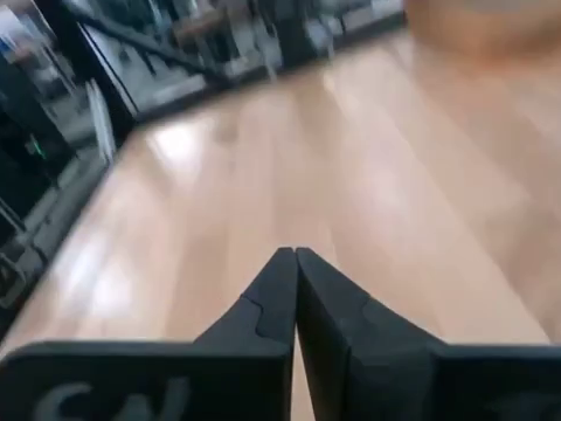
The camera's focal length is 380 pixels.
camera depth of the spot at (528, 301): 21.4 centimetres.
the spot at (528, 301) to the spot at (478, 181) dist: 11.5 centimetres.
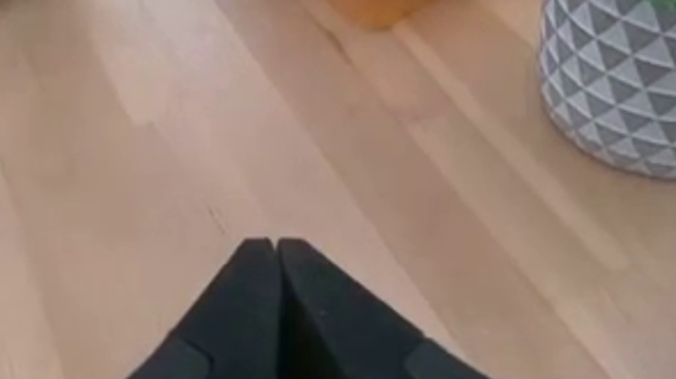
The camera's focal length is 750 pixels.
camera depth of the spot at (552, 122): 44.4 centimetres.
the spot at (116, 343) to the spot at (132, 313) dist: 1.9 centimetres.
